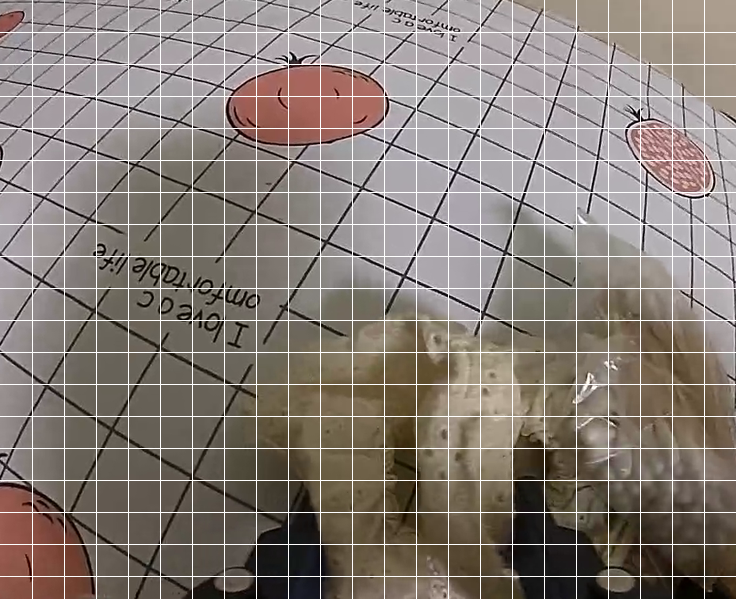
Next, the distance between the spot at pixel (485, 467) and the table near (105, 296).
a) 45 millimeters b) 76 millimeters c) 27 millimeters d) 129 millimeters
d

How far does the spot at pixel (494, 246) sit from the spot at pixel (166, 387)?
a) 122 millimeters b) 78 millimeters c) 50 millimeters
a

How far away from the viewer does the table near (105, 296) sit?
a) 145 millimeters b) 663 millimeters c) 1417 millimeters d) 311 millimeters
a

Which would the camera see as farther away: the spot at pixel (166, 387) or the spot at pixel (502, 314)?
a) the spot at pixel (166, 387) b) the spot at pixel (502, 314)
b

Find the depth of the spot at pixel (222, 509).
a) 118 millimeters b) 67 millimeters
a

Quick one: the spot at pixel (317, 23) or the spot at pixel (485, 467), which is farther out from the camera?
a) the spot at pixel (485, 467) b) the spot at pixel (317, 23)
b

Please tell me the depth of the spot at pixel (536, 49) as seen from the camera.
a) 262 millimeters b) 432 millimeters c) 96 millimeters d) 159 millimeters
a

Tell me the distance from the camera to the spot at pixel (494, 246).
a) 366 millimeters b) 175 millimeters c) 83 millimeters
b

